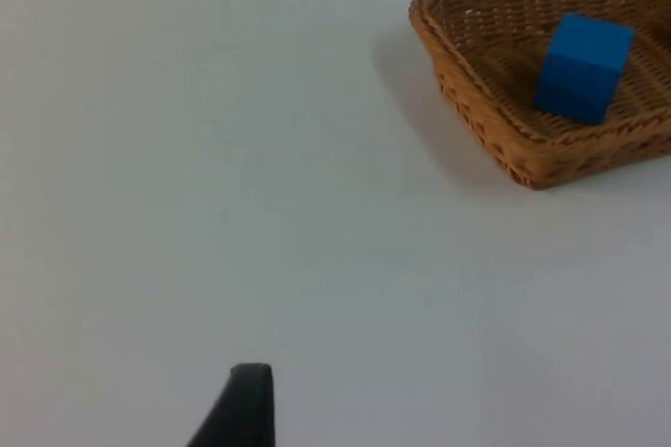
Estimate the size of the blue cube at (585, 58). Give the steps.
True size: about 6.9 cm
Edges: (568, 117), (597, 19)
Apparent size = sqrt((597 - 568)^2 + (117 - 19)^2) = 102 px
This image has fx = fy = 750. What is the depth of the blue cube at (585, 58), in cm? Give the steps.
Depth = focal length * true size / apparent size = 750 * 6.9 / 102 = 50.7 cm
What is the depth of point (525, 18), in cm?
59.8
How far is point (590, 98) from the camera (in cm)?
52.1
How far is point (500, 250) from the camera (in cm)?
48.8
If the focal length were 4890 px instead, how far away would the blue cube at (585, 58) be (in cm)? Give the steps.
Depth = focal length * true size / apparent size = 4890 * 6.9 / 102 = 330.8 cm
